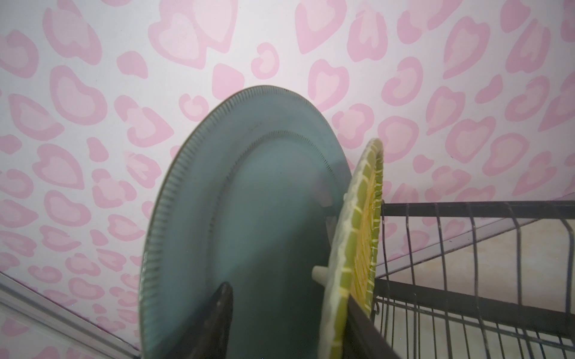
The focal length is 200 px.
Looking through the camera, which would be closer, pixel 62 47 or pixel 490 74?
pixel 62 47

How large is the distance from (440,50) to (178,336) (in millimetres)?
382

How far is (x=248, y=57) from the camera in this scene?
0.265 metres

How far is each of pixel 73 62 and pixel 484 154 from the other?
0.621 meters

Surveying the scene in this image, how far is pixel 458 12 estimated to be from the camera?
0.248m

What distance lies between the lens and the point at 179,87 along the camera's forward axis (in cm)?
27.8

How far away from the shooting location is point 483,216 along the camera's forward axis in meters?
0.178

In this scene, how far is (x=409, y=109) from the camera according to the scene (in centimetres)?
29.8

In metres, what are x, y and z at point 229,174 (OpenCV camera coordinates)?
(-0.028, -0.003, 0.110)

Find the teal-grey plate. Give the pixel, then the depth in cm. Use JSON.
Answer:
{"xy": [249, 202], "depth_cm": 12.4}

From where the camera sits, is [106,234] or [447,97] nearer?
[447,97]

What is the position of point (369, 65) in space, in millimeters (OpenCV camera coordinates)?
(122, -144, 272)

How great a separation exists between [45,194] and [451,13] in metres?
0.651

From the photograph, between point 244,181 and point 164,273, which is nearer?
point 164,273

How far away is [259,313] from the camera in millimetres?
125

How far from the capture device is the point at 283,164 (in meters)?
0.151

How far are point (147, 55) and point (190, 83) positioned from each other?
0.058 metres

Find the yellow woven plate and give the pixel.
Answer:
(361, 236)

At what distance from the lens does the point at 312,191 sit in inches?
7.12
